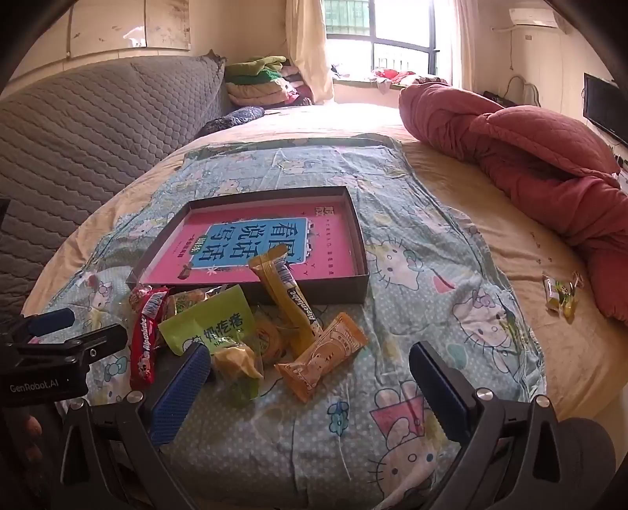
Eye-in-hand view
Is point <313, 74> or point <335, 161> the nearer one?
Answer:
point <335, 161>
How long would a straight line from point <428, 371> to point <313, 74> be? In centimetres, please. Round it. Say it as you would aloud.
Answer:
two hundred seventy centimetres
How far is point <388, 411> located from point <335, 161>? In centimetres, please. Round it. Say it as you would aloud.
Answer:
fifty-six centimetres
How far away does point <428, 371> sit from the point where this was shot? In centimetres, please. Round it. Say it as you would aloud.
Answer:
nine centimetres
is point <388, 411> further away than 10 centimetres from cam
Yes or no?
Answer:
yes
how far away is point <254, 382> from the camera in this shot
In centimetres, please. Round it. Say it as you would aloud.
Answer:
seventeen centimetres
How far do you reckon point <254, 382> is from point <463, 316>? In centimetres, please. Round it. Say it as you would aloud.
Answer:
twenty-two centimetres
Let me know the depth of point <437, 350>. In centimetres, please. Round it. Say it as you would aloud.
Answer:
nineteen centimetres
